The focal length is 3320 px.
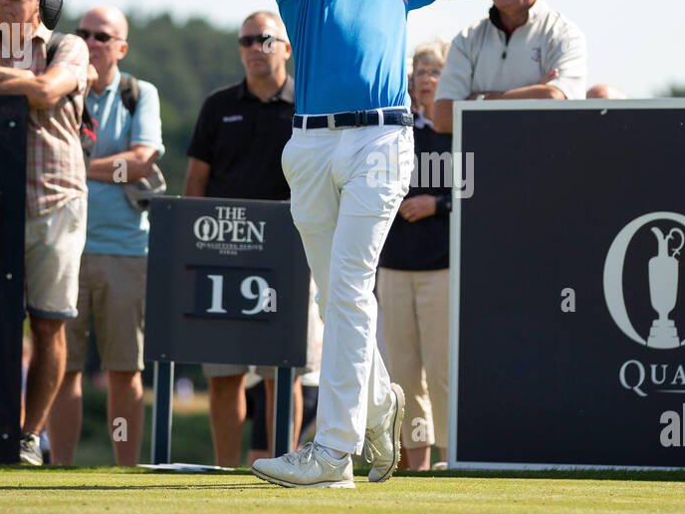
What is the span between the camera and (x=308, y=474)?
1248 cm

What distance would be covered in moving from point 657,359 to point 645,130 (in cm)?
108

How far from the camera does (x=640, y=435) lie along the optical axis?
49.9ft

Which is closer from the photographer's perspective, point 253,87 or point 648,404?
point 648,404

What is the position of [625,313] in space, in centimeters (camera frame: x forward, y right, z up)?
(1529, 131, -26)

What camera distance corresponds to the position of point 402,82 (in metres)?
13.1

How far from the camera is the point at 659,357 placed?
49.8 feet

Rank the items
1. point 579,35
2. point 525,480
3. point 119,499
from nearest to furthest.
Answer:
point 119,499
point 525,480
point 579,35

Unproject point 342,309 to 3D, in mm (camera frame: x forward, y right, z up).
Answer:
(12593, -2, -198)

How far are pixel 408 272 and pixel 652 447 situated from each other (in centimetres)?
324

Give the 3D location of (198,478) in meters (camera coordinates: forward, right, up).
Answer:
(14.08, -0.61, -0.94)

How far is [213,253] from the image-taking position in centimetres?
1757

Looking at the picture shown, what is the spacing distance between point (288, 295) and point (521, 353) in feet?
7.98

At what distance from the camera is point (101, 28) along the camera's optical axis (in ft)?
65.5

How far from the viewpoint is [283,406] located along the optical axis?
17.4 metres

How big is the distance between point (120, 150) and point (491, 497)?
7.82m

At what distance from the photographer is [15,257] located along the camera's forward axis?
15541 mm

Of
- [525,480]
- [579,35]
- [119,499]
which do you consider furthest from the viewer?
[579,35]

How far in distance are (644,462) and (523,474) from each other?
561 millimetres

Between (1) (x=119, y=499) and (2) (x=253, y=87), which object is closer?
(1) (x=119, y=499)

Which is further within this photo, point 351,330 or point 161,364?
point 161,364

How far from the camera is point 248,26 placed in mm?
19426

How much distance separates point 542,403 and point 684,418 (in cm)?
71
